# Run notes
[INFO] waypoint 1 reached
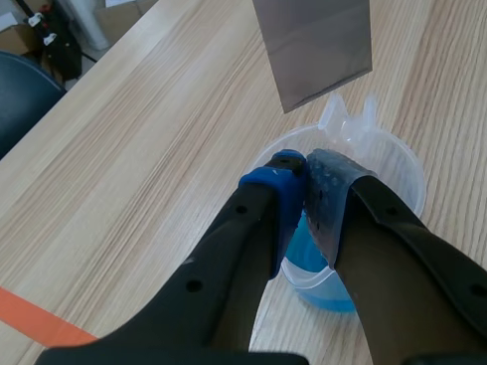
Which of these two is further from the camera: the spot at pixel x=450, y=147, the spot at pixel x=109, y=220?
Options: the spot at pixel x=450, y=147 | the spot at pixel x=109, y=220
the spot at pixel x=109, y=220
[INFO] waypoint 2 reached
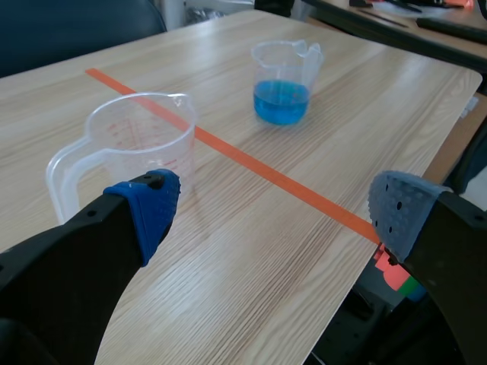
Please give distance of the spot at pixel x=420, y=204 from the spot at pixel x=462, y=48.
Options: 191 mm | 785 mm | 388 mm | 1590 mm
785 mm
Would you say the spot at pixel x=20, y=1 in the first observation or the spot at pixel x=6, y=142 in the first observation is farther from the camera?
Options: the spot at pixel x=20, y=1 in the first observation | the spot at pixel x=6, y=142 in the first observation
the spot at pixel x=20, y=1 in the first observation
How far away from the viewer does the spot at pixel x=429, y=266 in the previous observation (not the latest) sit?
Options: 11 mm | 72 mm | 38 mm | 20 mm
72 mm
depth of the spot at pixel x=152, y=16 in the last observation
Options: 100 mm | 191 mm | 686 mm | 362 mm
686 mm
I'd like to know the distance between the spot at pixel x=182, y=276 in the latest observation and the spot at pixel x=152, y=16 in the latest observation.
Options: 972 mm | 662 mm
662 mm
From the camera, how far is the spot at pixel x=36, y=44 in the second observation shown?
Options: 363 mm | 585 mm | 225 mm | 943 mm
585 mm
